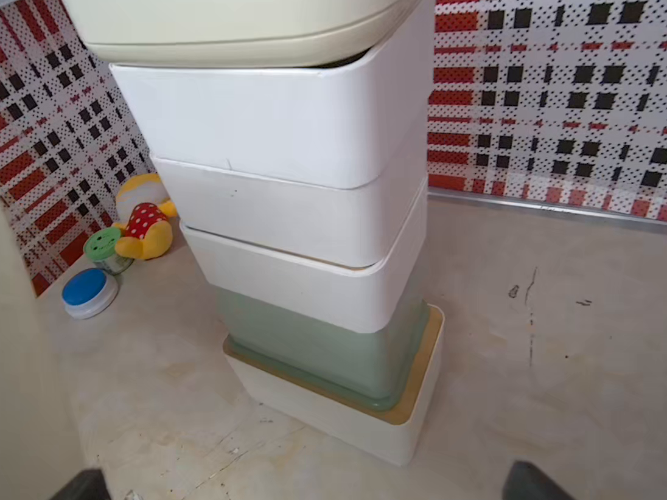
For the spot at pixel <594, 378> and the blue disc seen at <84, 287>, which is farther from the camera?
I think the blue disc seen at <84, 287>.

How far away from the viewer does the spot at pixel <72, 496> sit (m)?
Estimated at 0.079 metres.

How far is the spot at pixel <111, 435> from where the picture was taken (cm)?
Estimated at 48.4 centimetres.

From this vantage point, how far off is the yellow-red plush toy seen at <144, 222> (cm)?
68.5 centimetres or so.

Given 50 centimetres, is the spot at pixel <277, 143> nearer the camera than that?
yes

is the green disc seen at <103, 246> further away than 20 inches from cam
yes

